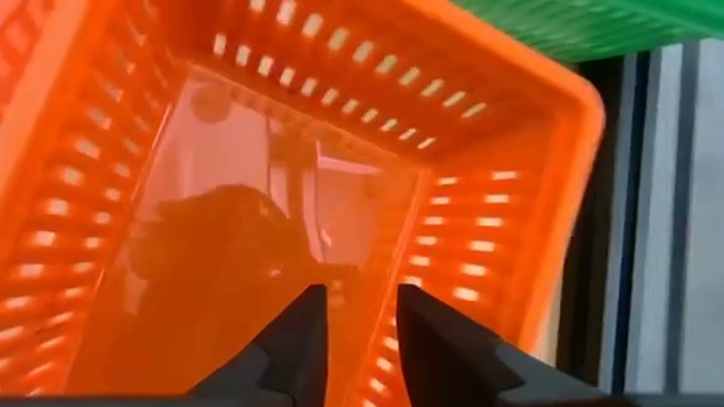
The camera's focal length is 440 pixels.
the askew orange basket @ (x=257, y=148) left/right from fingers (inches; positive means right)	-1.4
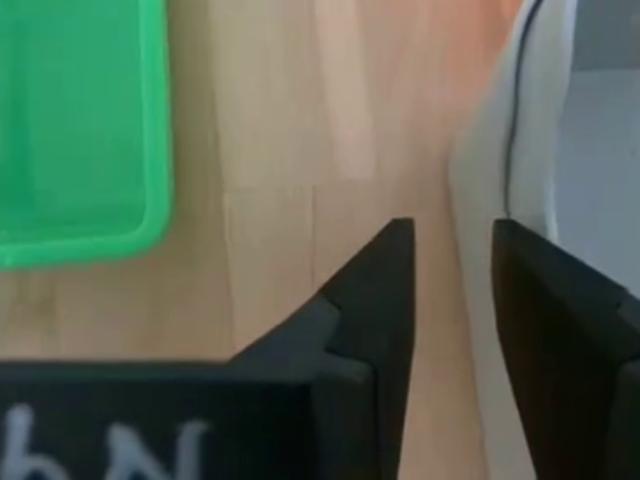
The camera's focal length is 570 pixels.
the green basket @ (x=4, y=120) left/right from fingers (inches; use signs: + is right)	-4.7
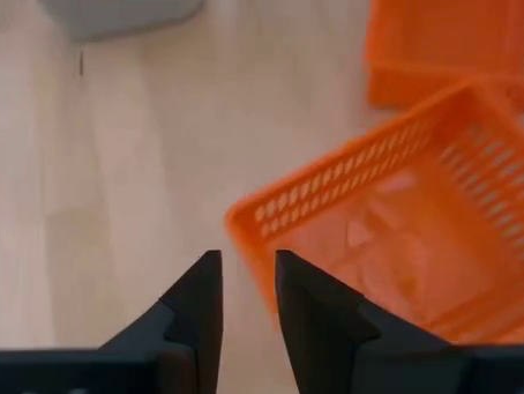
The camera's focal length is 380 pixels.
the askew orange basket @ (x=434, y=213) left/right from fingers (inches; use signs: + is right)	+4.9
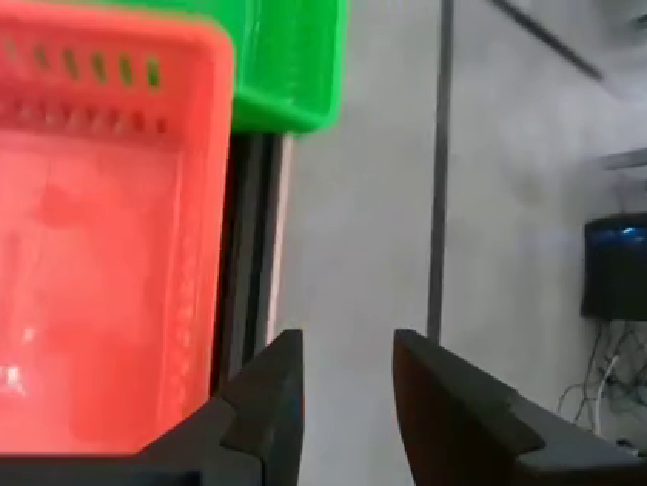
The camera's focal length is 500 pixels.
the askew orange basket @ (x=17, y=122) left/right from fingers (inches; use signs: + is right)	-4.8
